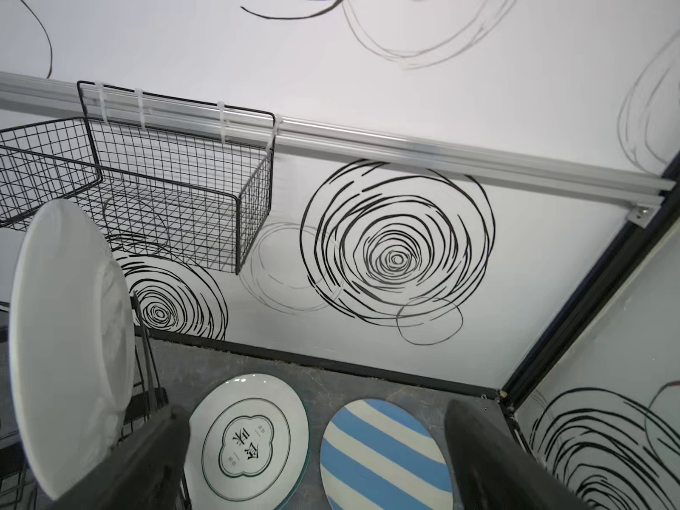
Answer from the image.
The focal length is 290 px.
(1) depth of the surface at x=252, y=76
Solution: Around 14.5 in.
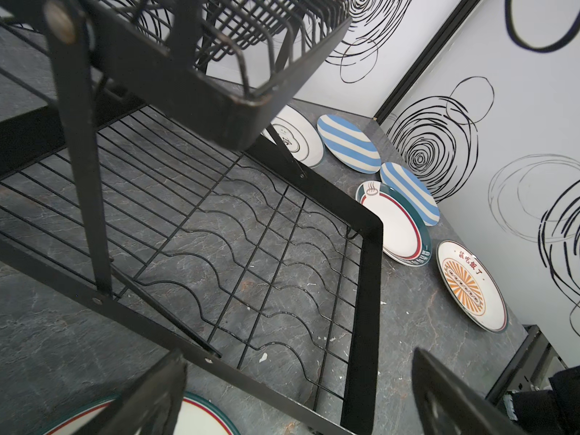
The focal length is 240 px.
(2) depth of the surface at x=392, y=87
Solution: Around 30.8 in.
